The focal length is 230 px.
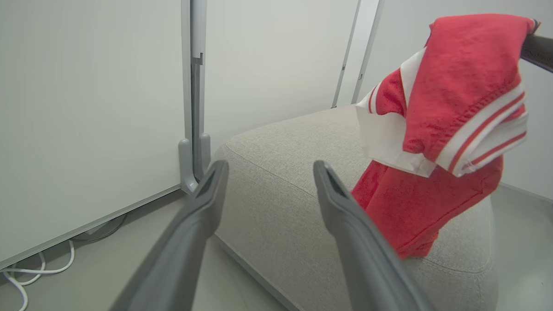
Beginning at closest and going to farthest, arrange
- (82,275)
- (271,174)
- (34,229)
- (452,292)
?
(452,292), (271,174), (34,229), (82,275)

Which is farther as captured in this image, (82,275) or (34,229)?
(82,275)

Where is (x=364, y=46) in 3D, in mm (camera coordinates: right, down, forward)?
(530, -657, 1326)

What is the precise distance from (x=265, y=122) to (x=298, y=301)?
0.743m

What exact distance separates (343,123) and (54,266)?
0.828 m

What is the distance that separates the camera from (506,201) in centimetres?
101.4

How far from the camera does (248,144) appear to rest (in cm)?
49.2

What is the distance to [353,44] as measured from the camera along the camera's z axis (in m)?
1.355

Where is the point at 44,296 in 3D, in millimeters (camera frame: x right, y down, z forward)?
(-516, 314, 469)

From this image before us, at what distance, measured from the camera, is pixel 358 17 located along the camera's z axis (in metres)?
1.283

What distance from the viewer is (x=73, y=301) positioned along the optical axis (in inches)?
18.60

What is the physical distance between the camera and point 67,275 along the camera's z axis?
52.0 cm

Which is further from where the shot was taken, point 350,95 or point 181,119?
point 350,95

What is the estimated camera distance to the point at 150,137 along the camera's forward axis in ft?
2.048

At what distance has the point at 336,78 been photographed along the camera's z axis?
1.398 metres

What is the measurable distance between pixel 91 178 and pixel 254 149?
41.6cm

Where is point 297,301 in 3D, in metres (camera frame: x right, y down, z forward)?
(0.038, 0.268, 0.411)

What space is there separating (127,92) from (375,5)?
1.341 metres

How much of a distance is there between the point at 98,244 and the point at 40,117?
373 millimetres

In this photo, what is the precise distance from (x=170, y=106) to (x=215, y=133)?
20.7 centimetres

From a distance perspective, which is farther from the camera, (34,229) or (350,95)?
(350,95)

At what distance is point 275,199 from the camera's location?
397mm

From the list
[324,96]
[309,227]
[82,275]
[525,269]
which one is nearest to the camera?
[309,227]
